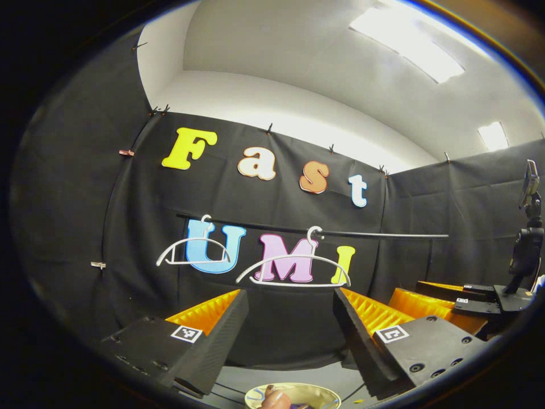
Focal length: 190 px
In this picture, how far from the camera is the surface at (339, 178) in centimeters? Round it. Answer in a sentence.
The surface at (339, 178) lies at roughly 117 cm from the camera.
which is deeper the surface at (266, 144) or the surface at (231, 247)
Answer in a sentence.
Between the surface at (266, 144) and the surface at (231, 247), the greater distance from the camera belongs to the surface at (266, 144).
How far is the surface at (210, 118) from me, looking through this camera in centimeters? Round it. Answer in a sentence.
The surface at (210, 118) appears at a camera distance of 105 cm.
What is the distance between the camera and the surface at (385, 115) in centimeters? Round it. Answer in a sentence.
The camera depth at the surface at (385, 115) is 169 cm.
